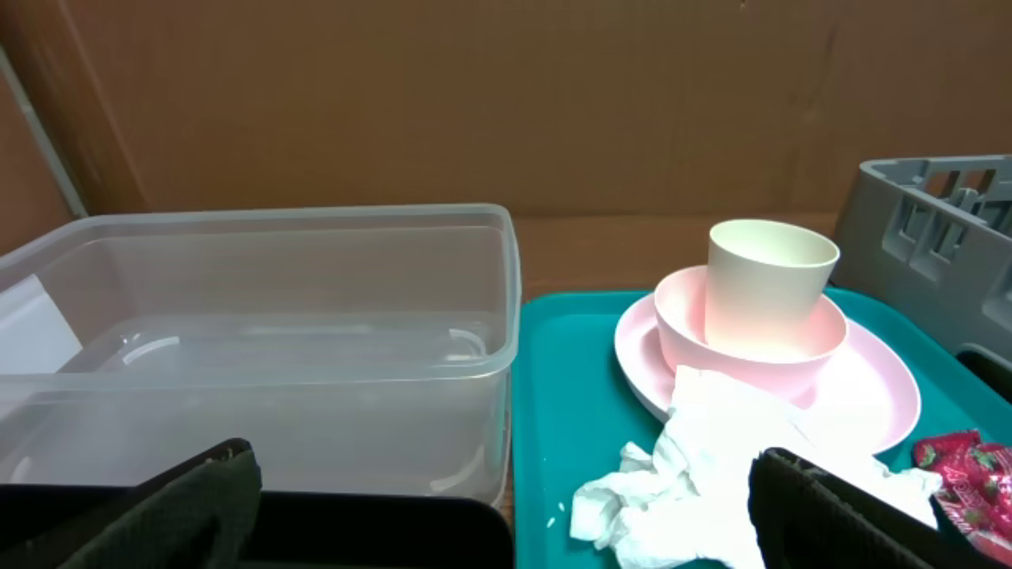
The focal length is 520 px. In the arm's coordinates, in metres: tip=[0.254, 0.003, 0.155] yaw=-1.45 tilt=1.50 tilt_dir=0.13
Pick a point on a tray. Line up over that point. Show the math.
Tray: at (571, 413)
Where the gripper would land: below the picture
Gap right in the picture ~ 0.039 m
Gap up in the picture ~ 0.181 m
Picture right, in the arm's axes = (cos(yaw), sin(yaw)) = (cos(-1.45), sin(-1.45)) = (0.121, -0.993)
Picture up, in the arm's axes = (-sin(yaw), cos(yaw)) = (0.993, 0.121)
Move = gap right * picture right + gap up * picture up = 0.039 * (0.121, -0.993) + 0.181 * (0.993, 0.121) = (0.184, -0.017) m
Goal = tip + move = (0.254, 0.003) + (0.184, -0.017) = (0.438, -0.014) m
Distance to move = sqrt(0.184**2 + (-0.017)**2) = 0.185 m
Lined up already (within 0.02 m)? 0.185 >= 0.02, so no
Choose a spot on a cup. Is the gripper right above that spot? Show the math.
Cup: at (772, 285)
Where the gripper would land: below the picture
Gap right in the picture ~ 0.160 m
Gap up in the picture ~ 0.206 m
Picture right, in the arm's axes = (cos(yaw), sin(yaw)) = (cos(-1.45), sin(-1.45)) = (0.121, -0.993)
Picture up, in the arm's axes = (-sin(yaw), cos(yaw)) = (0.993, 0.121)
Move = gap right * picture right + gap up * picture up = 0.160 * (0.121, -0.993) + 0.206 * (0.993, 0.121) = (0.224, -0.134) m
Goal = tip + move = (0.254, 0.003) + (0.224, -0.134) = (0.478, -0.131) m
Distance to move = sqrt(0.224**2 + (-0.134)**2) = 0.261 m
Lined up (within 0.02 m)? 0.261 >= 0.02, so no
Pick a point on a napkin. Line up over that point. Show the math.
Napkin: at (713, 473)
Where the gripper would land: below the picture
Gap right in the picture ~ 0.099 m
Gap up in the picture ~ 0.106 m
Picture right, in the arm's axes = (cos(yaw), sin(yaw)) = (cos(-1.45), sin(-1.45)) = (0.121, -0.993)
Picture up, in the arm's axes = (-sin(yaw), cos(yaw)) = (0.993, 0.121)
Move = gap right * picture right + gap up * picture up = 0.099 * (0.121, -0.993) + 0.106 * (0.993, 0.121) = (0.117, -0.085) m
Goal = tip + move = (0.254, 0.003) + (0.117, -0.085) = (0.371, -0.082) m
Distance to move = sqrt(0.117**2 + (-0.085)**2) = 0.145 m
Lined up already (within 0.02 m)? 0.145 >= 0.02, so no
